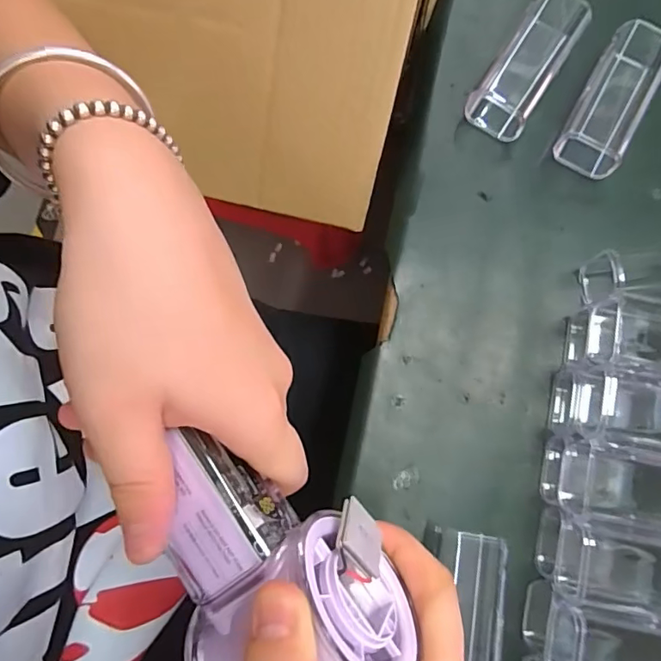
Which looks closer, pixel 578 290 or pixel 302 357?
pixel 578 290

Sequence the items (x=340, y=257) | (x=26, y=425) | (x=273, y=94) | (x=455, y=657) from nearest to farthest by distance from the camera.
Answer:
(x=455, y=657), (x=26, y=425), (x=273, y=94), (x=340, y=257)

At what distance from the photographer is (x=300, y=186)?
37.1 centimetres

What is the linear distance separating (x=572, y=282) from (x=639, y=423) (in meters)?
0.096

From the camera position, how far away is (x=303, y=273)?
3.622 feet

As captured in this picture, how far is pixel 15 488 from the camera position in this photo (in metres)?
0.210

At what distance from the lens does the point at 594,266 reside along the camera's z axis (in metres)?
0.322

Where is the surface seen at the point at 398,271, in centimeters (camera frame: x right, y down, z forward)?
(4.4, -3.8, 33.2)

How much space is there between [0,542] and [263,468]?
0.114 m

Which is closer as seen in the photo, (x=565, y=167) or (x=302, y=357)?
(x=565, y=167)

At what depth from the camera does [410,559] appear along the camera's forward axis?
0.186 m

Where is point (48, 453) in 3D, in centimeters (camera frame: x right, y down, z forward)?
(-12.5, 5.5, 22.9)

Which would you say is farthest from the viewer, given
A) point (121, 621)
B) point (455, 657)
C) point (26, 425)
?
point (121, 621)

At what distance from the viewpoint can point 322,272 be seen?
43.35 inches

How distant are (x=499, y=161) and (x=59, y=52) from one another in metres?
0.265

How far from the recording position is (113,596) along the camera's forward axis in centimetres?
30.3

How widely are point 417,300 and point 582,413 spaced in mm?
122

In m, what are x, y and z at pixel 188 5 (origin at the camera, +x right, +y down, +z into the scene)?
(-0.085, -0.195, 0.319)

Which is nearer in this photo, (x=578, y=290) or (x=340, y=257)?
(x=578, y=290)

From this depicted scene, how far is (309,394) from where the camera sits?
1.611ft

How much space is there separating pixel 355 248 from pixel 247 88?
0.737 meters

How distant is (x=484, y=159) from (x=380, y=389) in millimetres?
174

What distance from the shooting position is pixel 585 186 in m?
0.343
